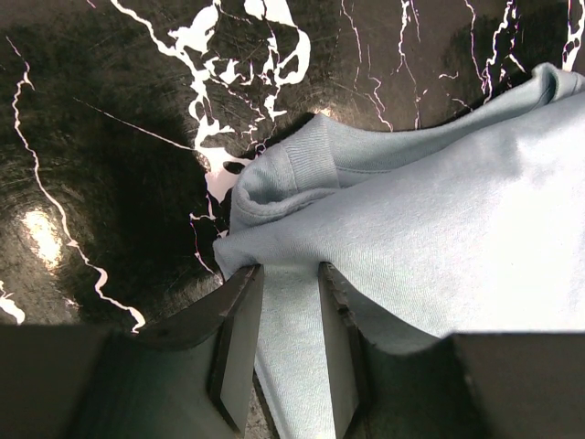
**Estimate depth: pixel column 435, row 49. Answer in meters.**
0.169 m, roughly.

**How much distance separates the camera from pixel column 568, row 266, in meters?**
That's 0.225 m.

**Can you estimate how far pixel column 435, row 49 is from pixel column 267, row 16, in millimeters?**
About 86 mm, straight-line.

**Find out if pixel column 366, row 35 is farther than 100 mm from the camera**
yes

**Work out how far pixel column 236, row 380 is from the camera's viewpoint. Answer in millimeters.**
The camera is 80 mm from pixel column 236, row 380.

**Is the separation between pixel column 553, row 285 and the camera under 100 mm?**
no

